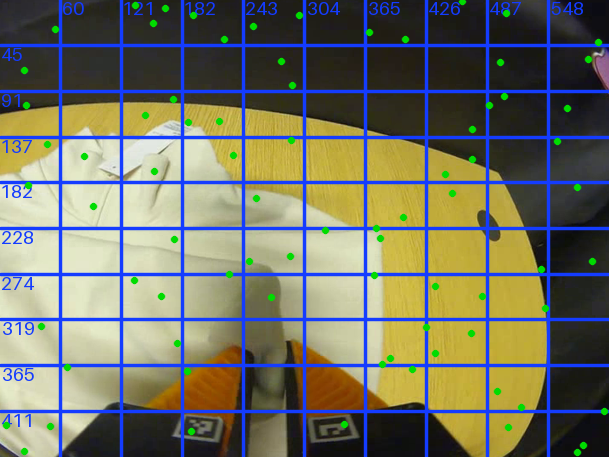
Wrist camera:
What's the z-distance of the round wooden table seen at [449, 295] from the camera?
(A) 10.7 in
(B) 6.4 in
A
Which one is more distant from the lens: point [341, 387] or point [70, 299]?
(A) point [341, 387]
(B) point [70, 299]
B
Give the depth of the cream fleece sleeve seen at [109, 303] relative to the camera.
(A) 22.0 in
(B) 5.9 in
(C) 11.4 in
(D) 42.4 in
B
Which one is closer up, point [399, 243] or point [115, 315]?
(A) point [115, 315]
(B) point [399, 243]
A
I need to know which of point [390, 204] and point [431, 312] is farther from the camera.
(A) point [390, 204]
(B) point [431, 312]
A
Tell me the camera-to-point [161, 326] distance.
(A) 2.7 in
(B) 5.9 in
B
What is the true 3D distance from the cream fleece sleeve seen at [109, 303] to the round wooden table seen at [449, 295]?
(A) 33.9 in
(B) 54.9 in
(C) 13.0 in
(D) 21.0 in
C
